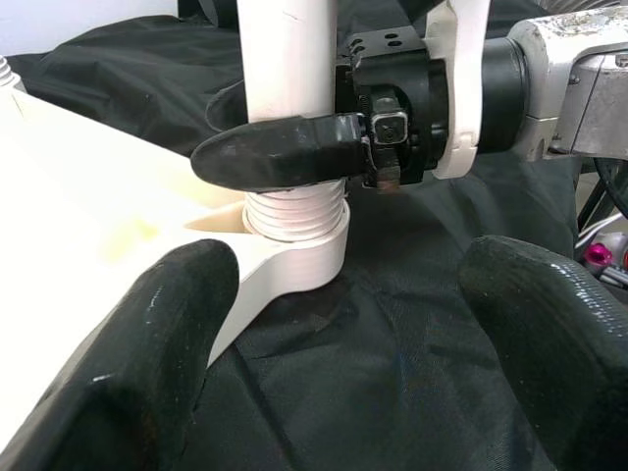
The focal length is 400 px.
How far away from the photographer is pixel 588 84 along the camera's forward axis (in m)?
0.147

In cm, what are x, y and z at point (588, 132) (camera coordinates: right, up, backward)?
(10.6, 4.0, -15.6)

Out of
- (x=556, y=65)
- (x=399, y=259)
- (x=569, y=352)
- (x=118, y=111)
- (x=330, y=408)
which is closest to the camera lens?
(x=569, y=352)

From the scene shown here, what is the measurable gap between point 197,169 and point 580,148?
15.5 cm

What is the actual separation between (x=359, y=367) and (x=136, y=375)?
0.530ft

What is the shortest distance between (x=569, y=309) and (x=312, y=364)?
0.156 meters

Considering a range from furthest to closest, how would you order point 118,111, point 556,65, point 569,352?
point 118,111
point 556,65
point 569,352

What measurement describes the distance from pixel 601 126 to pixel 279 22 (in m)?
0.127

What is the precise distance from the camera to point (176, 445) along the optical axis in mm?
67

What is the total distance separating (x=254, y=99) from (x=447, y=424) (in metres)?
0.169

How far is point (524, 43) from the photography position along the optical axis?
0.156m

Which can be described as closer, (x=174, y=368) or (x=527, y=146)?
(x=174, y=368)

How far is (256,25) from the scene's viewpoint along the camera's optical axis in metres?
0.140

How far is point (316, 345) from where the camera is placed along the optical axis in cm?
21.3

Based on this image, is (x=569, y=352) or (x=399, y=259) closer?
(x=569, y=352)

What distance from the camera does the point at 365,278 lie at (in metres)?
0.249

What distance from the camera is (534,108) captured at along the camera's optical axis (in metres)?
0.155

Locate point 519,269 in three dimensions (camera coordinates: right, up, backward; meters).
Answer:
(0.040, -0.007, -0.078)

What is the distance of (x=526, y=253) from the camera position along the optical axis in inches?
3.13

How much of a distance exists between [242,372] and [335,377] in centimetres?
4.7

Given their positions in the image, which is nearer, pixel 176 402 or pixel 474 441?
pixel 176 402

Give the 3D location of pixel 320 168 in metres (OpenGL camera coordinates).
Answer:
(0.001, 0.025, -0.151)

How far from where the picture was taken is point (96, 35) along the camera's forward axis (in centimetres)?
53.5
